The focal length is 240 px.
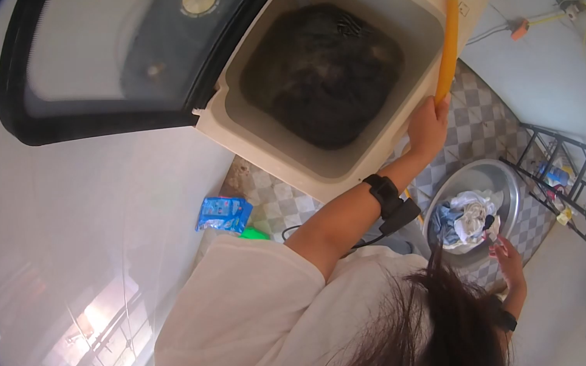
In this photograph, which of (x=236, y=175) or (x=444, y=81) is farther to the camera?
(x=236, y=175)

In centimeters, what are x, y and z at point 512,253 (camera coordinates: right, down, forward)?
(47.8, 15.6, 34.0)

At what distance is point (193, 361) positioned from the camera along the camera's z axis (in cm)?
10.9

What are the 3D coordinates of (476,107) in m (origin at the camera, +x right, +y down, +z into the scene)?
(1.067, -0.452, 1.043)

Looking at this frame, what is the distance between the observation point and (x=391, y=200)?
0.336 meters

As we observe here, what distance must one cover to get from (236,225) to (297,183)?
1.166 metres

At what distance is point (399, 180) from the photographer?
33.7cm

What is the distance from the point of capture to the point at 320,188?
443mm

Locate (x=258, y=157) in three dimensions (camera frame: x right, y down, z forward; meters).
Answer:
(-0.063, -0.047, 0.438)

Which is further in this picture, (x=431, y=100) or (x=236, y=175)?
(x=236, y=175)

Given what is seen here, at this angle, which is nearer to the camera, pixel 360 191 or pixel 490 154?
pixel 360 191

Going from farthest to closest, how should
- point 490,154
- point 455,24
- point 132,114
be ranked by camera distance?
1. point 490,154
2. point 132,114
3. point 455,24

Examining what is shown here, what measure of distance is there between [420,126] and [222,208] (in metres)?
1.199

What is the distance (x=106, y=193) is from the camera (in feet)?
1.523

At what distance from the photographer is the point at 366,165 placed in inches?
16.83

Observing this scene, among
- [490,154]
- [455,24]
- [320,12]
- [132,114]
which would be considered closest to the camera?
[455,24]

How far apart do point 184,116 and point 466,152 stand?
4.809 ft

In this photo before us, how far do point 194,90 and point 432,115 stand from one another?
1.390 feet

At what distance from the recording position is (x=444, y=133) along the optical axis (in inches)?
13.19

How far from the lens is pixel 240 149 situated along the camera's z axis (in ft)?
1.430

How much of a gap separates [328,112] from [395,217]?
46.9 centimetres

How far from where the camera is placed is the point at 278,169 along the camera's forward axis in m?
0.441

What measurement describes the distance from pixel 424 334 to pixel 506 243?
455 millimetres
